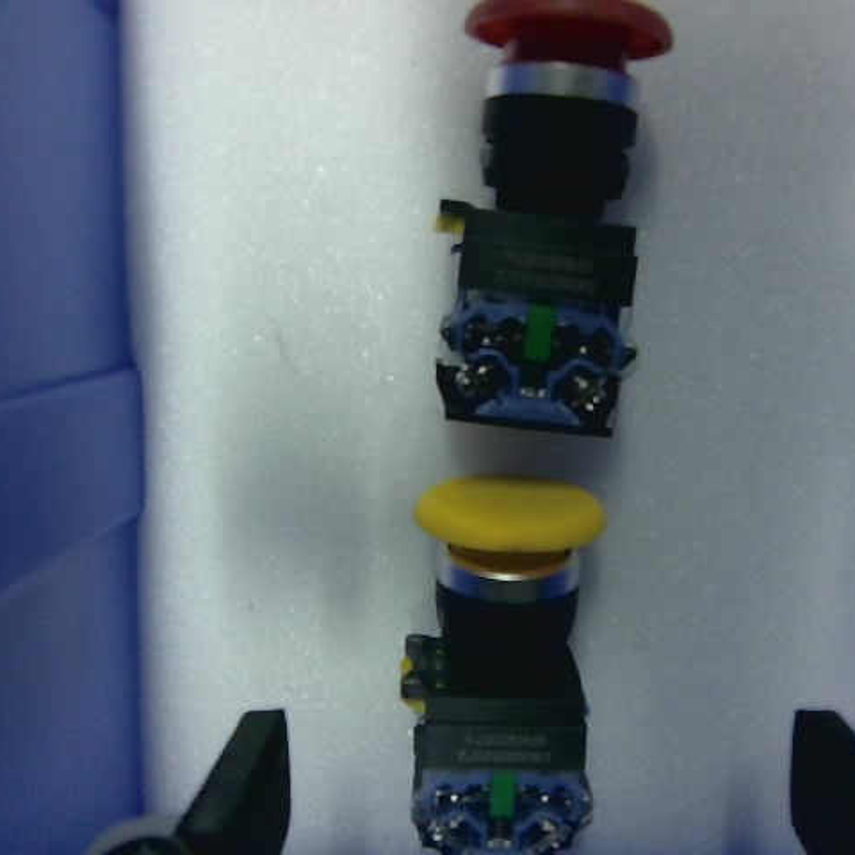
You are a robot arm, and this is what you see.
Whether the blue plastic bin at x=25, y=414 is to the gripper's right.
no
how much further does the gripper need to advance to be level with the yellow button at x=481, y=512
0.9 centimetres
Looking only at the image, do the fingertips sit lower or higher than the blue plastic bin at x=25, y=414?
lower
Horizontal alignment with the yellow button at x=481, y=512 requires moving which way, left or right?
left
